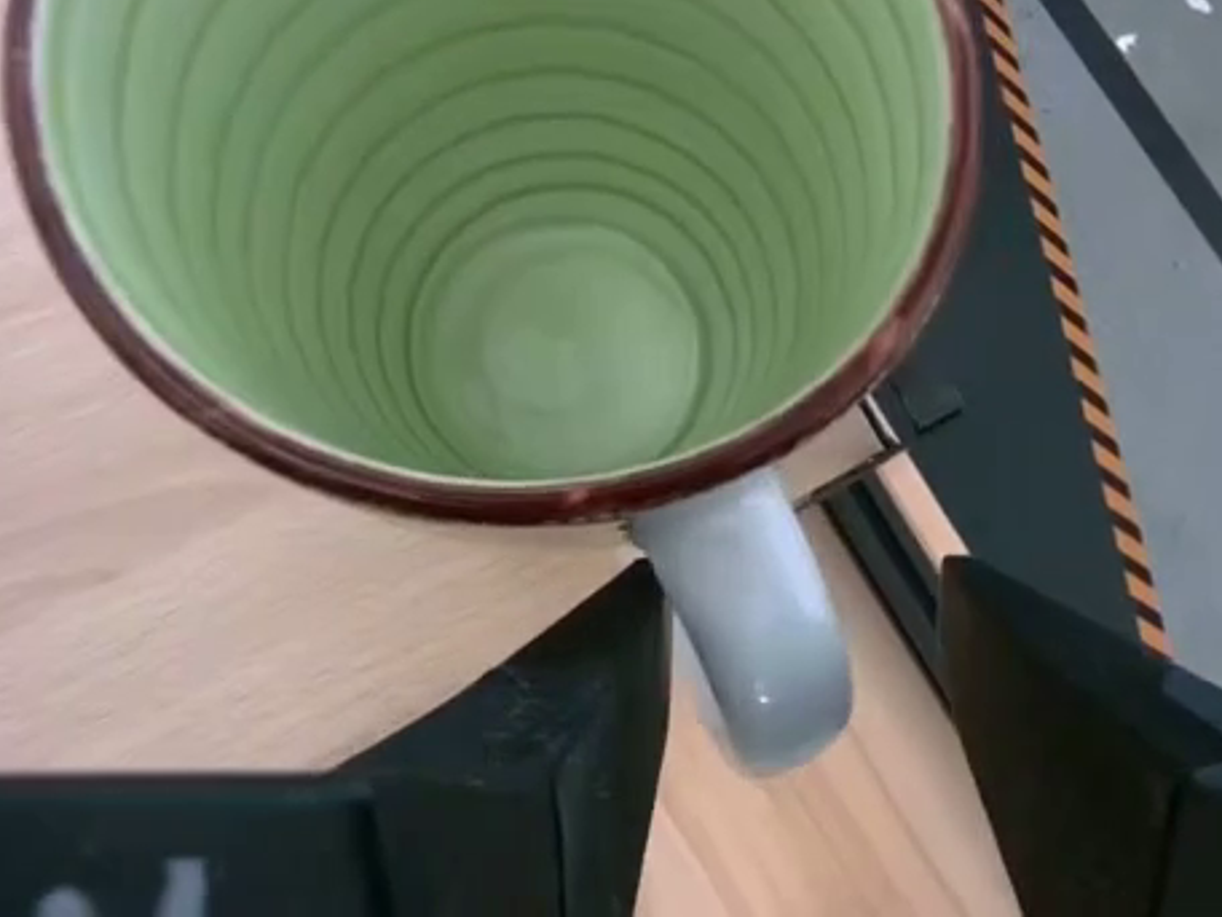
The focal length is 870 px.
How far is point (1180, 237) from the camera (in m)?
1.33
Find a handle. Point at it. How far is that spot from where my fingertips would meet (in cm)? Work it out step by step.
Where the fingertips would meet: at (816, 587), depth ~ 10.9 cm
Handle: at (724, 542), depth ~ 9.8 cm
Forward = object depth - fingertip depth = 9.8 - 10.9 = -1.1 cm
Right of the fingertips ~ -1.1 cm
Down from the fingertips ~ -0.7 cm
Distance = sqrt(forward**2 + right**2 + down**2) = sqrt((-1.1)**2 + (-1.1)**2 + (-0.7)**2) = 1.7 cm
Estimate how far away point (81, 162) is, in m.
0.08
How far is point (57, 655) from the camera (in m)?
0.16
